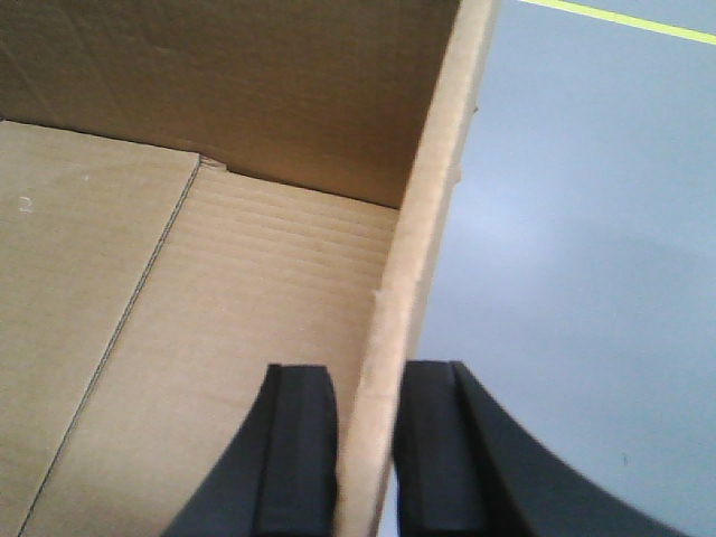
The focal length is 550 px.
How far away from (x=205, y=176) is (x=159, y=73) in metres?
0.079

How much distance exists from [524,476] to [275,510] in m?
0.033

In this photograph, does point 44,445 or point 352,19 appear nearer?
point 352,19

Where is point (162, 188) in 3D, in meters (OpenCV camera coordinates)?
(-0.120, -0.038, 0.343)

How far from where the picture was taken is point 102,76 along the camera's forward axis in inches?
11.57

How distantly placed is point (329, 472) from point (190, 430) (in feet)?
0.724

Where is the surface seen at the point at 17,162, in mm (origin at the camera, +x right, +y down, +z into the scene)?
(-213, -55, 349)

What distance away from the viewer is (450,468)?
83mm

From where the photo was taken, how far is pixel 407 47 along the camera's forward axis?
0.690ft

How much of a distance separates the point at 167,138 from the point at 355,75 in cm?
15.8

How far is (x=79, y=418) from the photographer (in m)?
0.283

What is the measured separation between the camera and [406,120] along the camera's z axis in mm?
258

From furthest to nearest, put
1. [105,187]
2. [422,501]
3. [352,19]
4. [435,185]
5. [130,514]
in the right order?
[105,187] > [130,514] > [352,19] > [435,185] > [422,501]

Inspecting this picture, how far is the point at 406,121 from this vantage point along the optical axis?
25.9 cm

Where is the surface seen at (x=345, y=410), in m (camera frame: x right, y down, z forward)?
(-0.006, 0.080, 0.276)

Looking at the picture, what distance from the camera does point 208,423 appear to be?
0.283m

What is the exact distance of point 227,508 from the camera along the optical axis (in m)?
0.071

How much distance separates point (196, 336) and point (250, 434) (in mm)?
224

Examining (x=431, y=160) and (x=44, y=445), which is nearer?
(x=431, y=160)

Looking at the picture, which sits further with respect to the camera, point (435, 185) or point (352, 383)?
point (352, 383)

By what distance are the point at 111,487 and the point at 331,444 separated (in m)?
0.228

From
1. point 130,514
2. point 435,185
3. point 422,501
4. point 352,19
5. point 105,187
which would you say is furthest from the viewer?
point 105,187

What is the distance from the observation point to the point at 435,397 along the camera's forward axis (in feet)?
0.317
